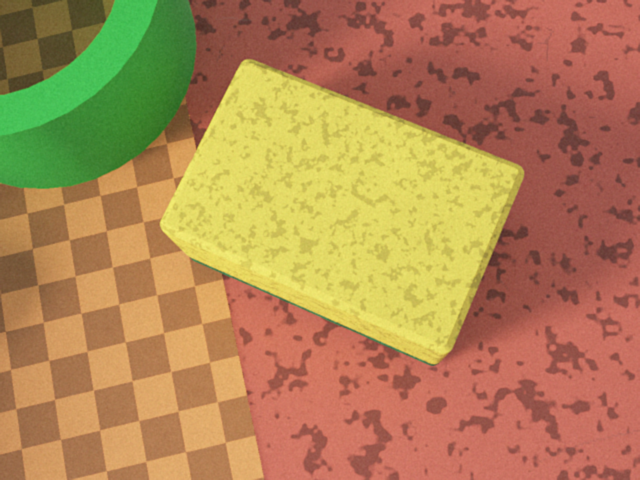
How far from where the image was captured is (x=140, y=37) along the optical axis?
0.756 ft

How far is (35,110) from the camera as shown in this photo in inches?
8.94

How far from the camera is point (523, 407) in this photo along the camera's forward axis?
247mm

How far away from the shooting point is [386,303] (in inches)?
8.48

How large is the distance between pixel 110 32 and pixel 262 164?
0.058 metres

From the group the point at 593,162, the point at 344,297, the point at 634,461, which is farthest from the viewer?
the point at 593,162

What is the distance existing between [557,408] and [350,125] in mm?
106

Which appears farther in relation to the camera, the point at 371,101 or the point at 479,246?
the point at 371,101

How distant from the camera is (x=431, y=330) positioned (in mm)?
213

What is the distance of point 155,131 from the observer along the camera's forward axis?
27.0 cm

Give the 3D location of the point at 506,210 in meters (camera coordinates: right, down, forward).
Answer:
(0.051, -0.008, 0.221)

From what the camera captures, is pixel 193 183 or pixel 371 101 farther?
pixel 371 101

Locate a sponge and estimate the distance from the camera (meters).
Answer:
(343, 210), 0.222 meters

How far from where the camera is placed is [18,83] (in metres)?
0.283

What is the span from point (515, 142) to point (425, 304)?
3.17 inches

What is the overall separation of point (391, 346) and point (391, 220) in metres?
0.047

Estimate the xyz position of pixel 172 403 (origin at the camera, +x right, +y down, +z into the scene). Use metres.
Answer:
(-0.046, 0.051, 0.253)

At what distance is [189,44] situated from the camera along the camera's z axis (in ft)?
0.892
